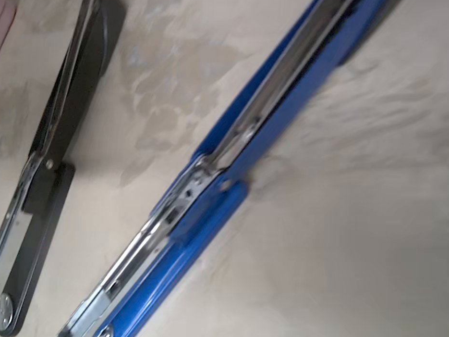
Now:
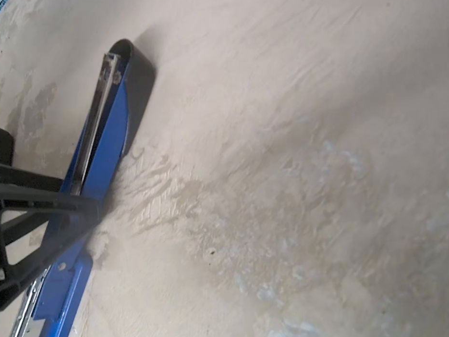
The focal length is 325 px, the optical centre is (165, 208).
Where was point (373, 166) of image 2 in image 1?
out of view
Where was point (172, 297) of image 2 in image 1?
[396, 264]
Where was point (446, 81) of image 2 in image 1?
out of view
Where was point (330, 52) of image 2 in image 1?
out of view
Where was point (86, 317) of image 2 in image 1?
[225, 253]
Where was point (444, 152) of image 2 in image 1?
out of view
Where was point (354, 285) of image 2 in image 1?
out of view
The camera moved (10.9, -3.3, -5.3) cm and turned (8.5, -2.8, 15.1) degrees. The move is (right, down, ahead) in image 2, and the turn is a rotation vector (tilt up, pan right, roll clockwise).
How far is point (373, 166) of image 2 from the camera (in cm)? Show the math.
Same point in image 1: out of view, so can't triangulate
Depth ≈ 13.1 cm
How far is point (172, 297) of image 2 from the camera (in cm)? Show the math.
Same point in image 1: (396, 264)
Lens distortion: small, but non-square pixels can throw off triangulation
Depth ≈ 18.6 cm
